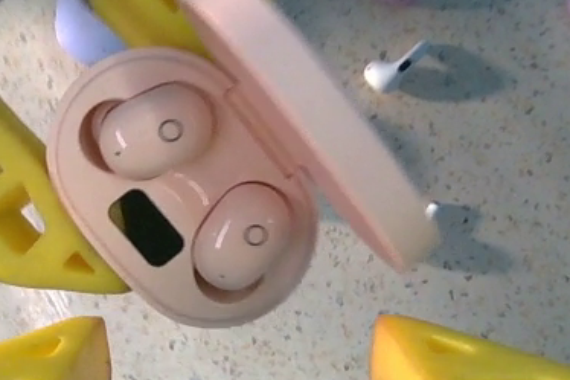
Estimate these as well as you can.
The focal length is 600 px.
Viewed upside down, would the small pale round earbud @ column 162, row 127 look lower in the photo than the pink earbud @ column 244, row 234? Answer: yes
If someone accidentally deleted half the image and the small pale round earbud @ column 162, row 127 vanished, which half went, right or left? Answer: left
